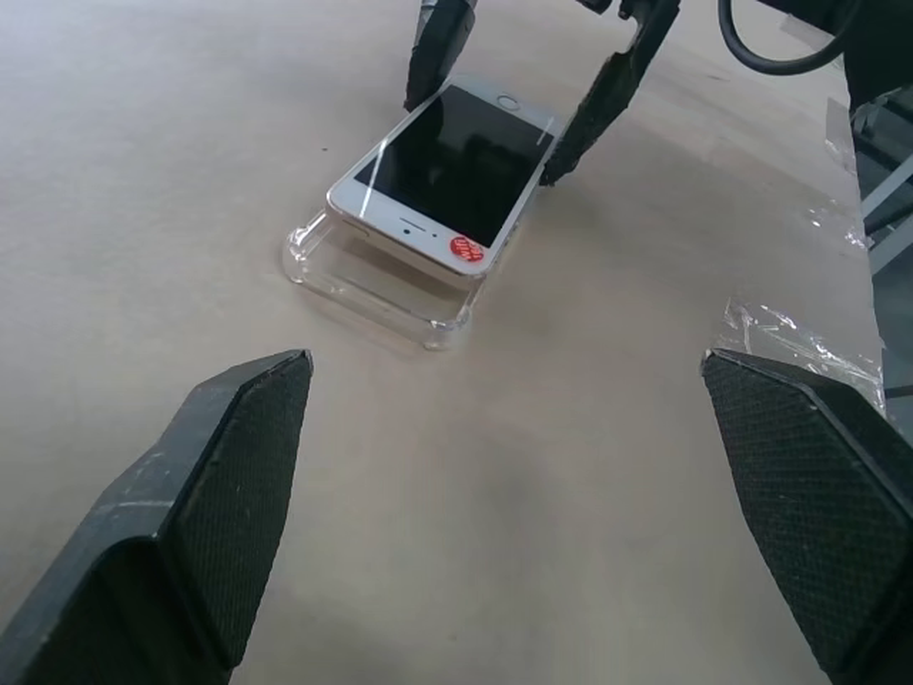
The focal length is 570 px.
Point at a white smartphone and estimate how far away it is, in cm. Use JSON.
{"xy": [442, 191], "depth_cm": 18.9}
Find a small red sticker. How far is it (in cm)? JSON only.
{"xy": [464, 249], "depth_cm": 17.5}
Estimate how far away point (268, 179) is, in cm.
19.0
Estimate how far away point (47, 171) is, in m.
0.161
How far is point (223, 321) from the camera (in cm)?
14.8
